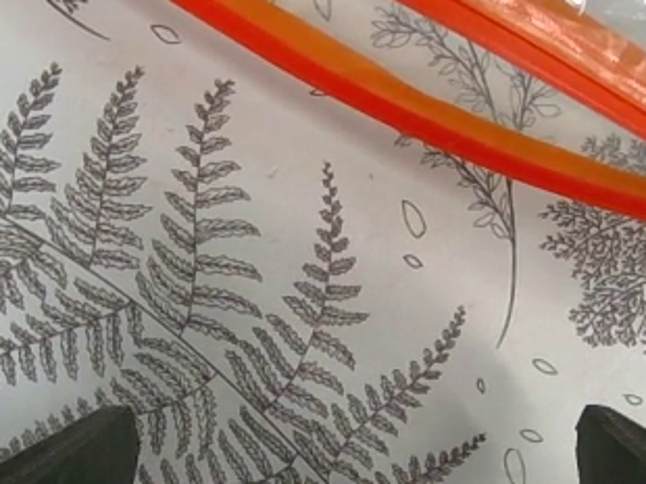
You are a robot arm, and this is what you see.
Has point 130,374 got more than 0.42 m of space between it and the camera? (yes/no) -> No.
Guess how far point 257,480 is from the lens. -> 0.176 m.
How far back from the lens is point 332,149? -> 0.183 m.
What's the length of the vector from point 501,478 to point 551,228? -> 0.057 m.
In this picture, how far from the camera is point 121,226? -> 0.182 m.
